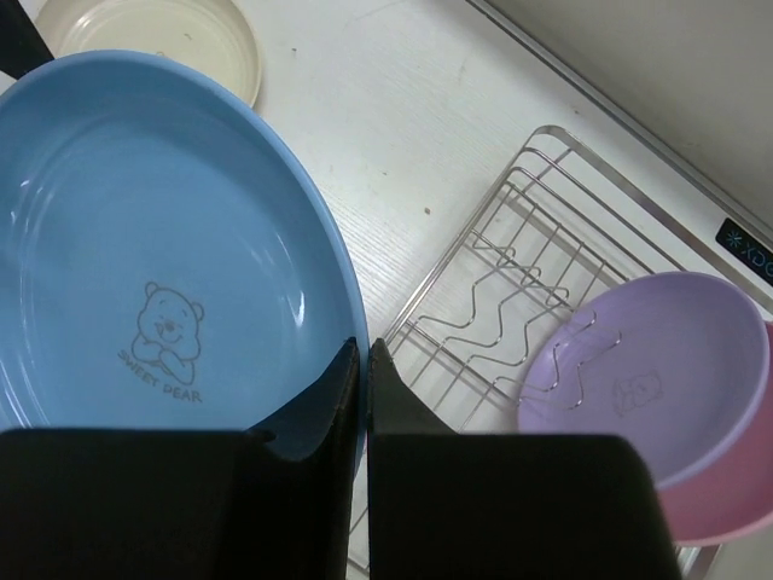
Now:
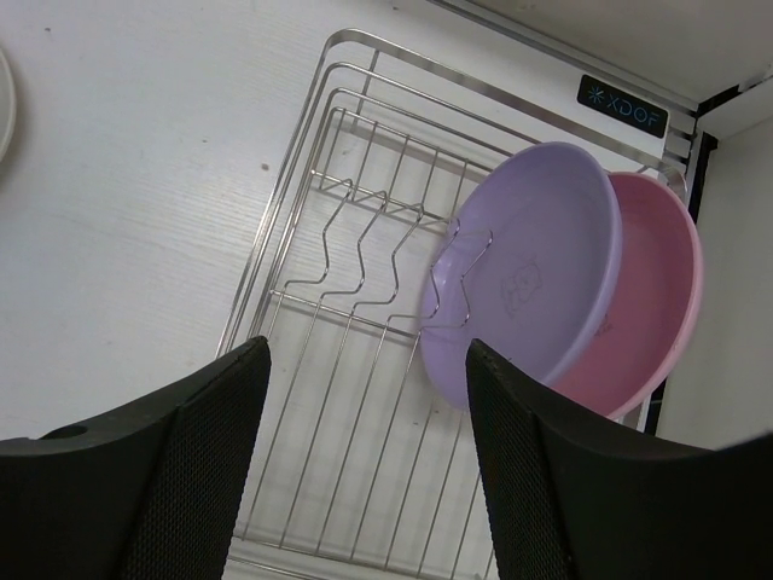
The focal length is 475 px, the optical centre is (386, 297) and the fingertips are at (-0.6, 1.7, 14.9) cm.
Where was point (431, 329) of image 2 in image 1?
[531, 400]
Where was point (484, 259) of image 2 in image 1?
[605, 355]
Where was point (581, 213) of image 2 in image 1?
[723, 347]
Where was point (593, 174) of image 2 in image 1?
[748, 317]
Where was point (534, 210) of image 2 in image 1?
[669, 329]
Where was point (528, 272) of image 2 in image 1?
[648, 381]
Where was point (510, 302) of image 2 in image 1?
[622, 402]
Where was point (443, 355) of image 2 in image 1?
[536, 429]
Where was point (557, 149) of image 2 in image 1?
[710, 282]
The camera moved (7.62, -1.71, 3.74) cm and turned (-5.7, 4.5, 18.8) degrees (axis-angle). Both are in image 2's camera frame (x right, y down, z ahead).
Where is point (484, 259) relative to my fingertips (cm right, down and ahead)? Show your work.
Same point in image 1: (605, 355)
Lens distortion: small
With the camera's turn undone = (605, 355) rotated by (5.7, -4.5, -18.8) degrees = (561, 242)
Shift in x = 561 - 484 = 77 px
Pixels from centre = 561 - 386 = 175 px
Depth = (focal length * move right - pixels from centre * move ahead) / shift = (475 * 7.62 - 175 * 3.74) / 77 = (3619.5 - 654.5) / 77 = 2965 / 77 = 38.5 cm
Right of the camera = (x - centre x) * depth / focal length = (484 - 386) * 38.5 / 475 = 7.9 cm
Down from the camera = (y - centre y) * depth / focal length = (259 - 297) * 38.5 / 475 = -3.1 cm
From the fingertips = (right, down, depth) - fingertips = (7.9, -3.1, 38.5) - (-0.6, 1.7, 14.9) = (8.5, -4.8, 23.6) cm
Between the fingers? no
